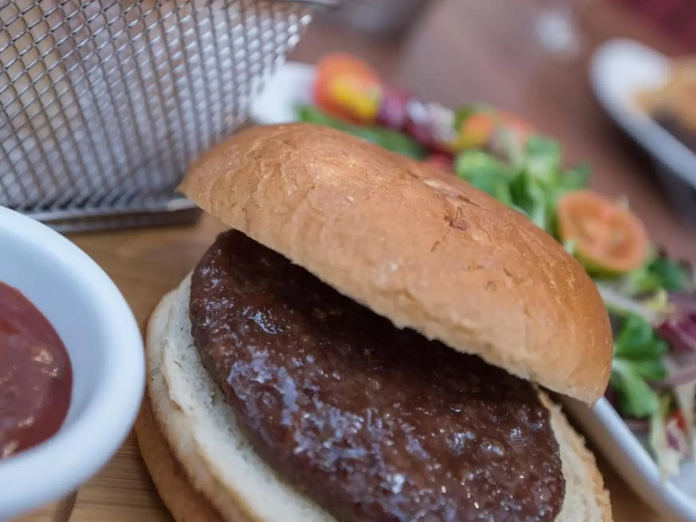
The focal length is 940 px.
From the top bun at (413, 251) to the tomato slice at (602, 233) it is 13.2 cm.
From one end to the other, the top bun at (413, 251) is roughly 9.4 cm.
